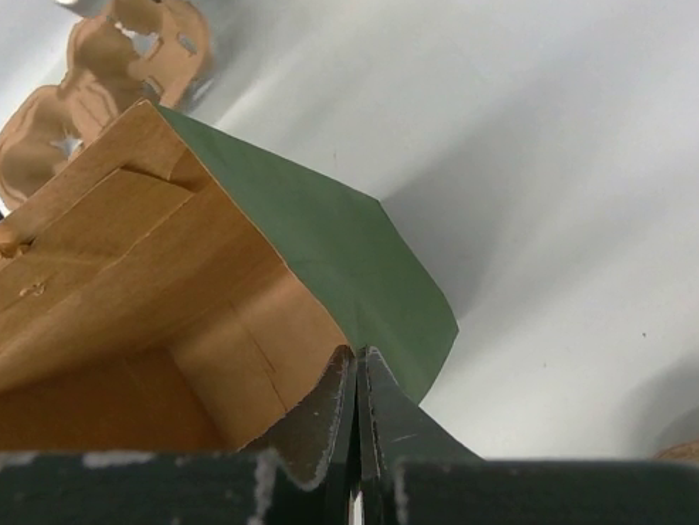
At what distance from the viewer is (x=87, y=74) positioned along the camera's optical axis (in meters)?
0.41

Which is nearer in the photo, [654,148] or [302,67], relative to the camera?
[654,148]

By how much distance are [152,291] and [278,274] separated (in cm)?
12.0

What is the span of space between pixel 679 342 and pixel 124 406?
0.36 meters

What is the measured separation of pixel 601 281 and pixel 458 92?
16.6cm

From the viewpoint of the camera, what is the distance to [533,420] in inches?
15.13

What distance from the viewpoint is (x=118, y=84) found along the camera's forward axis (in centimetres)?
41.9

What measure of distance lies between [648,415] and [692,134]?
0.627 feet

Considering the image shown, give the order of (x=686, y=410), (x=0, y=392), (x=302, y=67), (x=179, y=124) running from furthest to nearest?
(x=302, y=67), (x=686, y=410), (x=0, y=392), (x=179, y=124)

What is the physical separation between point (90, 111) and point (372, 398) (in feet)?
1.30

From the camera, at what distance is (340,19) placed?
42.1 cm

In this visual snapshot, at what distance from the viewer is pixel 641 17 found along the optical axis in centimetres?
37.4

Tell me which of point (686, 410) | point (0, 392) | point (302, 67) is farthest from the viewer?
point (302, 67)

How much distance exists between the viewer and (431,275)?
0.40 meters

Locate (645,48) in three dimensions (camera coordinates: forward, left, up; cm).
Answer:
(37.3, -19.9, 14.3)

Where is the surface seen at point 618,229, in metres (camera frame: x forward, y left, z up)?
(0.374, -0.184, 0.023)

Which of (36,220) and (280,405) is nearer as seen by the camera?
(36,220)

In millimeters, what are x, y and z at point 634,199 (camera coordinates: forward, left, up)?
(372, -193, 43)

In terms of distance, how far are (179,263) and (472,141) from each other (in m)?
0.23

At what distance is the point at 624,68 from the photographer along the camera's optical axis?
0.38 metres

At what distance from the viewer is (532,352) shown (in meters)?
0.39

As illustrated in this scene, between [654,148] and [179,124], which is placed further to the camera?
[654,148]

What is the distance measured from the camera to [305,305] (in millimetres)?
391
